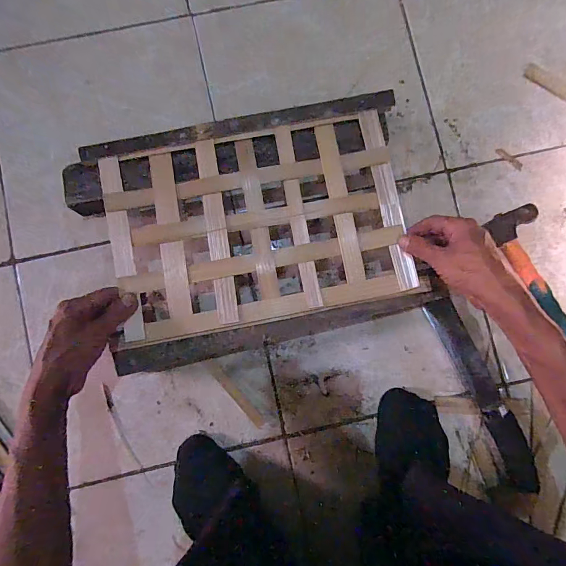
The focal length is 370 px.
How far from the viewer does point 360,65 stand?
522 millimetres

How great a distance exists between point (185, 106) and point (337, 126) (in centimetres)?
21.8

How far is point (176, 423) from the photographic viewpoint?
0.477 metres

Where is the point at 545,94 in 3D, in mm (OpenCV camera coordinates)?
(375, -269, 523)

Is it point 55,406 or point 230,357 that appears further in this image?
point 230,357

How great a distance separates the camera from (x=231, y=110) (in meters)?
0.518

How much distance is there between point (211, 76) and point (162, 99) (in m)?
0.075

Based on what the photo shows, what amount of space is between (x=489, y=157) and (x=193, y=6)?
0.499m

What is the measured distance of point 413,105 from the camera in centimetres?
51.9

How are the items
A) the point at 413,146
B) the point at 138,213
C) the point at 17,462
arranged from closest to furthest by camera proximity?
the point at 17,462 → the point at 138,213 → the point at 413,146

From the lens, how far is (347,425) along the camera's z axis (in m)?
0.484

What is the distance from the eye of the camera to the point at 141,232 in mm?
444

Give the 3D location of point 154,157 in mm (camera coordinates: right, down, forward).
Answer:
(-158, -154, 449)

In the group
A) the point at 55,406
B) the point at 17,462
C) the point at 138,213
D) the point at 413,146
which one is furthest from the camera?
the point at 413,146

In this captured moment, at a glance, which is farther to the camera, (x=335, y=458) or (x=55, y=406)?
(x=335, y=458)

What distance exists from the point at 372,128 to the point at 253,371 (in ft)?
1.129

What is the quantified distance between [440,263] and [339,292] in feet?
0.383

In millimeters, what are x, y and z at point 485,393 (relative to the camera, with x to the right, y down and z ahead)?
(260, 143, 471)

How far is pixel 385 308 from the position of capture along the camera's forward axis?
0.446m

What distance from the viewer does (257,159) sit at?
449 millimetres

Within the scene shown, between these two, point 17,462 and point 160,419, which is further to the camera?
point 160,419

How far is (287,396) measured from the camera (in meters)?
0.486

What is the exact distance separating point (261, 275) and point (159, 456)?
0.270 m
